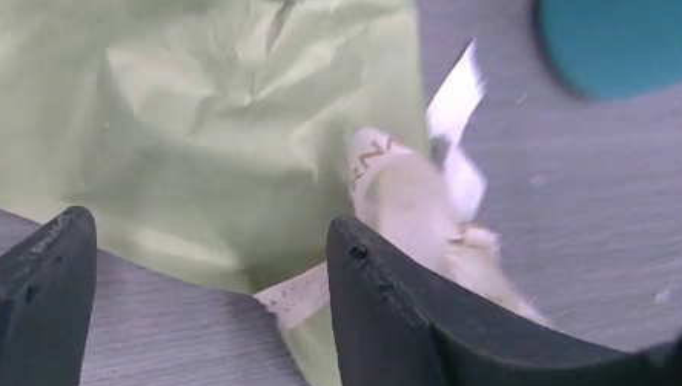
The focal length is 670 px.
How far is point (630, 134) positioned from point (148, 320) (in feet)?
1.12

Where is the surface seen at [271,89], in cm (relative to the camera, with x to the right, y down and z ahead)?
(-2.6, -3.9, 24.7)

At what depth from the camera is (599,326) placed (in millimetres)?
444

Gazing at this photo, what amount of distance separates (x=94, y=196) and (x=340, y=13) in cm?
11.7

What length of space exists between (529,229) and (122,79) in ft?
0.90

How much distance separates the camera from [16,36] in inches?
7.71

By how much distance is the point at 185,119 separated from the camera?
23.7cm

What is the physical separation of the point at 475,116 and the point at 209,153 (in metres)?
0.21

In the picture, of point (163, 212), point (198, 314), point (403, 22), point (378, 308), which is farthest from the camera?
point (198, 314)

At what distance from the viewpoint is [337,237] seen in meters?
0.14

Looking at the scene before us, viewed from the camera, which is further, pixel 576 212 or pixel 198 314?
pixel 576 212

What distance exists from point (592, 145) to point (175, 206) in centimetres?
30.2

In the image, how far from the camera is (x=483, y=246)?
258 millimetres

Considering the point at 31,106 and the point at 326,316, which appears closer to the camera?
the point at 31,106

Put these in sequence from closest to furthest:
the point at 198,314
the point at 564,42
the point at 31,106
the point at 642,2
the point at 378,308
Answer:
the point at 378,308, the point at 31,106, the point at 198,314, the point at 642,2, the point at 564,42

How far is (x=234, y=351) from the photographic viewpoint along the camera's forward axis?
314mm

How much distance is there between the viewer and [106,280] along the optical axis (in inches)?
11.17

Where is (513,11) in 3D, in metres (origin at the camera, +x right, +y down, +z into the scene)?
(0.104, -0.113, 0.428)

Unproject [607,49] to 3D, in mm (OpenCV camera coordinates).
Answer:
(148, -82, 402)

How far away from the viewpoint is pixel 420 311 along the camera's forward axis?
0.09 m

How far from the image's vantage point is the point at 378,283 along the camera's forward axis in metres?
0.10

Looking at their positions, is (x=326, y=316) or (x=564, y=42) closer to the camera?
(x=326, y=316)

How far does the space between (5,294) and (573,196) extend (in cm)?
40.0
